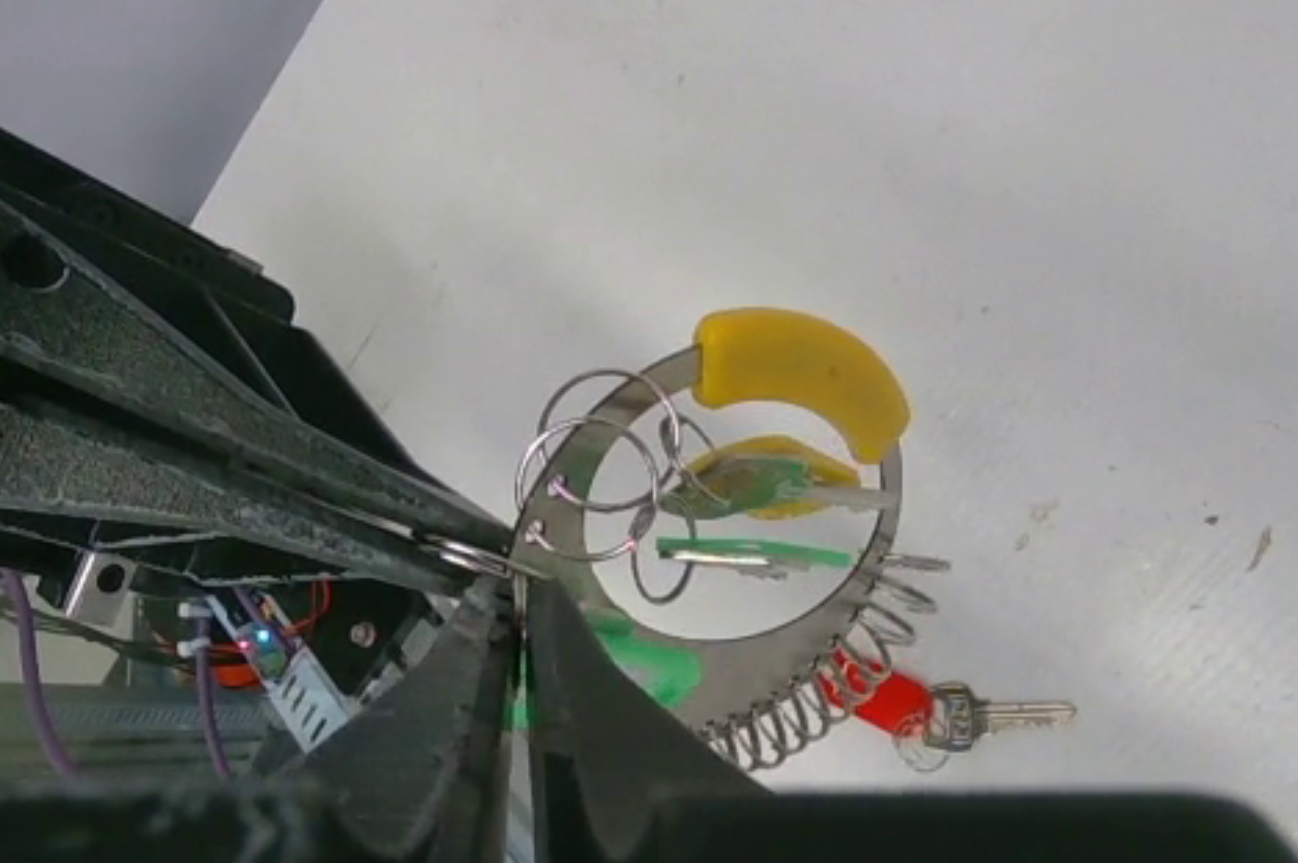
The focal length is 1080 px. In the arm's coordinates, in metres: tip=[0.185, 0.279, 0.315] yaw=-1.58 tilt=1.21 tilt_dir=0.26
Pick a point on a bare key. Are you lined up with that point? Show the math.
Bare key: pixel (964, 715)
Spot straight below the gripper: (1009, 684)
Error right in the image ≈ -0.016 m
Error up in the image ≈ -0.010 m
Image right, in the arm's axes = (cos(yaw), sin(yaw)) = (cos(-1.58), sin(-1.58)) = (-0.009, -1.000)
Image up, in the arm's axes = (-sin(yaw), cos(yaw)) = (1.000, -0.009)
Move = error right · image right + error up · image up = -0.016 · (-0.009, -1.000) + (-0.010) · (1.000, -0.009) = (-0.010, 0.016) m
Goal = tip + move = (0.185, 0.279) + (-0.010, 0.016) = (0.175, 0.295) m
Length of the move = √((-0.010)² + 0.016²) = 0.019 m
Lined up (within 0.02 m)? 0.019 < 0.02, so yes
